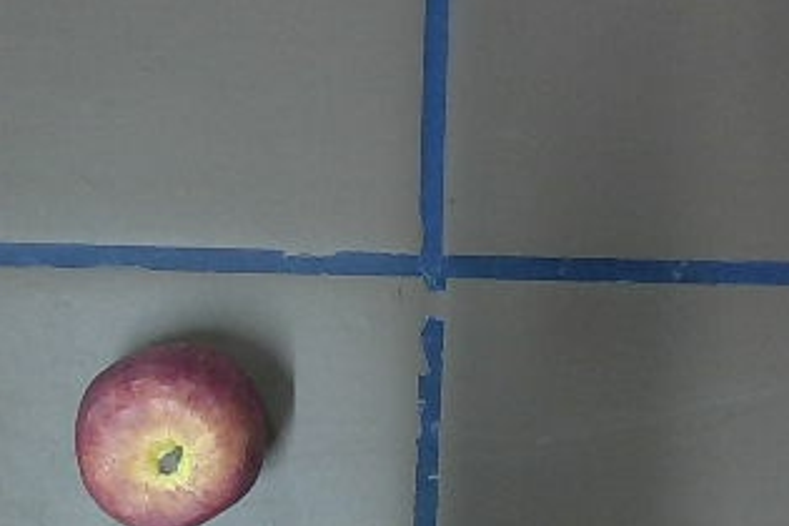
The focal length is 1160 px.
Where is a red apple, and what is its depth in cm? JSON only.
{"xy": [171, 429], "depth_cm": 43.9}
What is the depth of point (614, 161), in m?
0.487
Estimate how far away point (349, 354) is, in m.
0.501
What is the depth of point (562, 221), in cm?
49.1
